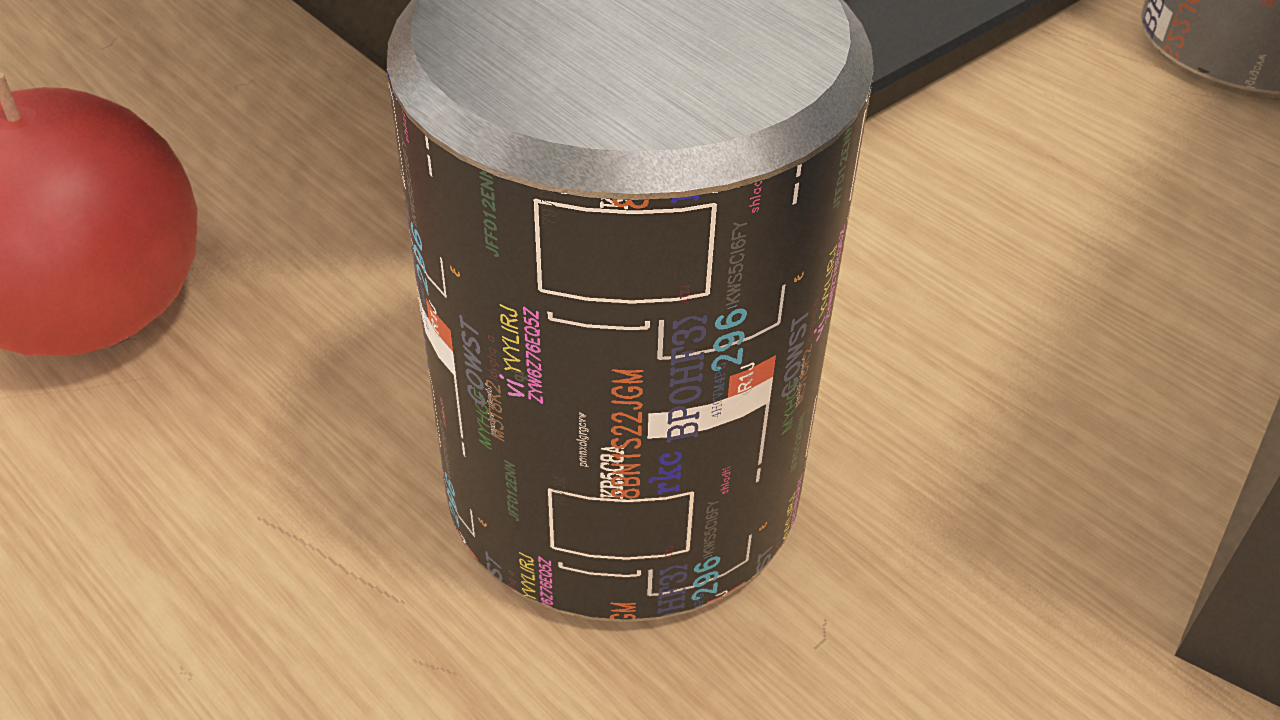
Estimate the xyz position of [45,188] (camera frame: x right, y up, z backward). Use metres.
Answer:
(-0.119, 0.034, -0.258)

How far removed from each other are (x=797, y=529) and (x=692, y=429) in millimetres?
67

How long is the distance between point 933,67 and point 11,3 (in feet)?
0.94

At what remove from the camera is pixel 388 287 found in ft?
1.03

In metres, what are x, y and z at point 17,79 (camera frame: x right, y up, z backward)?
(-0.181, 0.082, -0.374)

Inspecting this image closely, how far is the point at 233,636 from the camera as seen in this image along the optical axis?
0.24m

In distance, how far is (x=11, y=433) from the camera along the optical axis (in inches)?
10.97

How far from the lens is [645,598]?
0.782 feet

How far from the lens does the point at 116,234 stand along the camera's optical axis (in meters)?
0.27

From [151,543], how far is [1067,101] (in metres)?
0.28

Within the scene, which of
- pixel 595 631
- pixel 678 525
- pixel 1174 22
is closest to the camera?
pixel 678 525

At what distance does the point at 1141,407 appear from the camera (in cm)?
29.1

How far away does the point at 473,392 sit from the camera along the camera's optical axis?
0.21 metres

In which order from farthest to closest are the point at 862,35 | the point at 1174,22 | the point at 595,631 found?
the point at 1174,22, the point at 595,631, the point at 862,35

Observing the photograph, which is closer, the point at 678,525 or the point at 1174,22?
the point at 678,525

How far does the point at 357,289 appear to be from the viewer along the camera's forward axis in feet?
1.03

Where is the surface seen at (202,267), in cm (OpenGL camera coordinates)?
(-10.8, 2.3, -31.8)

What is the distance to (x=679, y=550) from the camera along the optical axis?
230 millimetres

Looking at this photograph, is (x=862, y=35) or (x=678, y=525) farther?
(x=678, y=525)

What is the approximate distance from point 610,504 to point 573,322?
42 millimetres

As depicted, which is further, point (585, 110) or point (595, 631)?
point (595, 631)

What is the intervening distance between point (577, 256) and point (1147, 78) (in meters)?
0.27

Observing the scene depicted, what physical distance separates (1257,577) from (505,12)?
0.520ft
